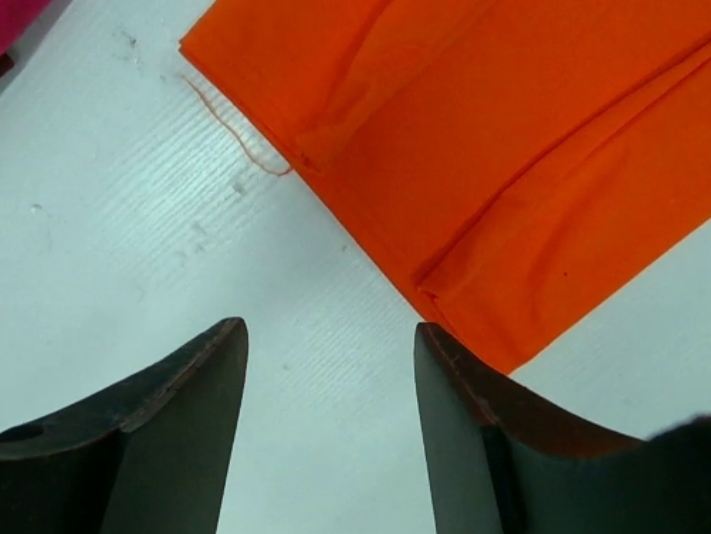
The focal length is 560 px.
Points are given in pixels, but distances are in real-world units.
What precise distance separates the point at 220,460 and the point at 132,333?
0.195 metres

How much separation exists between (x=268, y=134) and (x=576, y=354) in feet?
0.698

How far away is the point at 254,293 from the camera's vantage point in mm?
300

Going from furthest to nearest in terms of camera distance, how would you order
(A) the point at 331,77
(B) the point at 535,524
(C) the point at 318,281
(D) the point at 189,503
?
1. (C) the point at 318,281
2. (A) the point at 331,77
3. (D) the point at 189,503
4. (B) the point at 535,524

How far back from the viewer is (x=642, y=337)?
1.058 ft

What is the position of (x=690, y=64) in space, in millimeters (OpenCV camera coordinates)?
(173, -104, 284)

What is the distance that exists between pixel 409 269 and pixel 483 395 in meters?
0.207

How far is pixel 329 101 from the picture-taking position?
272mm

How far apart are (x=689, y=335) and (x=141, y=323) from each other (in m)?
0.313

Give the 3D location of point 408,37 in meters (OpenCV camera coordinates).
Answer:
(0.025, -0.110, 0.266)

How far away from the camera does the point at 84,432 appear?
0.246 feet

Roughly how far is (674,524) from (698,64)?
1.027 feet

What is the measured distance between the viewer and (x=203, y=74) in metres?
0.269

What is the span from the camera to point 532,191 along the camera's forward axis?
294mm

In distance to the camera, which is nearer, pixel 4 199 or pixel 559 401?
pixel 4 199

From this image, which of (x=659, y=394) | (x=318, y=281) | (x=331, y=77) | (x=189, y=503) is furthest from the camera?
(x=659, y=394)

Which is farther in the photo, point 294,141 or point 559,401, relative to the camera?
point 559,401

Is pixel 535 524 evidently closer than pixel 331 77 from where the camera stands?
Yes

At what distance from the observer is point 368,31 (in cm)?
26.6

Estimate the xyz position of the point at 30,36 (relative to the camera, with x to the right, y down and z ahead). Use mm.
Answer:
(-155, -110, 260)

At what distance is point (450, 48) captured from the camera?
0.274 meters

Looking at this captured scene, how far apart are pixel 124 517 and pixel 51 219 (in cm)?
25.1

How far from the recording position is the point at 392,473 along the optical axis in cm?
33.2
